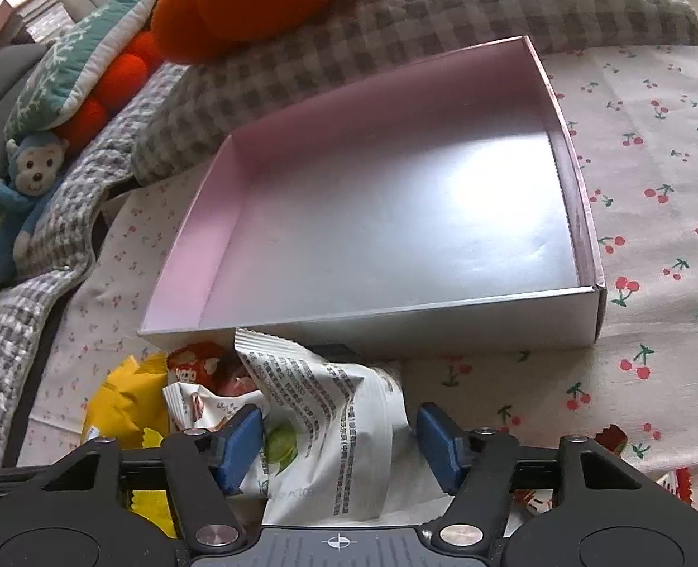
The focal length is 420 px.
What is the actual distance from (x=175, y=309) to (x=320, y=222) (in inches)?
4.58

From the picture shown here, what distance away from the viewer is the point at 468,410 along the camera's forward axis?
16.9 cm

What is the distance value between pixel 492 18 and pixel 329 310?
0.27 meters

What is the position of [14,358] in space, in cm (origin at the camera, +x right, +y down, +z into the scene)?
(-40.0, 8.2, 37.5)

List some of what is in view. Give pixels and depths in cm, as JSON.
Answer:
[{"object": "white packet", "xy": [333, 430], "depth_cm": 11.9}, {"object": "pink box", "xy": [384, 218], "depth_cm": 25.4}]

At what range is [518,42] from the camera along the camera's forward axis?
0.739 feet

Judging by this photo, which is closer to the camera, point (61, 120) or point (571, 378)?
point (571, 378)

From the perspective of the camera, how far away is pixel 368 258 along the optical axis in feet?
0.80

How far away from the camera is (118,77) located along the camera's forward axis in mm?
614

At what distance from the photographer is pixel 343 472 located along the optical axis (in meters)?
0.11

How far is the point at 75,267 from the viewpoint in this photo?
1.481 feet

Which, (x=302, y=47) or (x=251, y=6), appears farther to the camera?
(x=302, y=47)

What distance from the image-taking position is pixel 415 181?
26.0 cm

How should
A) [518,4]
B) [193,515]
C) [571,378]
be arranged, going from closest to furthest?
[193,515] < [571,378] < [518,4]

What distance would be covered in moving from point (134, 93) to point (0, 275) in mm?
442

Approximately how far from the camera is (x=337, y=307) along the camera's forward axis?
234 mm

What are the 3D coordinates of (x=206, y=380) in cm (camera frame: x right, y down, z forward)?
(-7.9, 5.3, 21.7)

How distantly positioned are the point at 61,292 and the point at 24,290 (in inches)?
3.88
